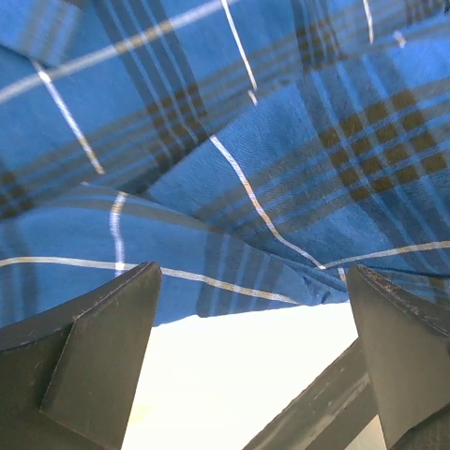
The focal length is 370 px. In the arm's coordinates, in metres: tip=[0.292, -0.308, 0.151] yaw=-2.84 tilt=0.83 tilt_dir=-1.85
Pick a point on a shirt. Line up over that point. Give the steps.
Shirt: at (339, 141)
Going straight down, the gripper lands at: (198, 242)
Error right in the image ≈ 0.044 m
Error up in the image ≈ 0.052 m
Image right, in the arm's axes = (cos(yaw), sin(yaw)) = (cos(-2.84), sin(-2.84)) = (-0.955, -0.297)
Image up, in the arm's axes = (-sin(yaw), cos(yaw)) = (0.297, -0.955)
Move = error right × image right + error up × image up = 0.044 × (-0.955, -0.297) + 0.052 × (0.297, -0.955) = (-0.027, -0.063) m
Target = tip + move = (0.292, -0.308) + (-0.027, -0.063) = (0.265, -0.371) m
Distance to move = √((-0.027)² + (-0.063)²) = 0.069 m
Lined up before moving (within 0.02 m)? 0.069 ≥ 0.02, so no
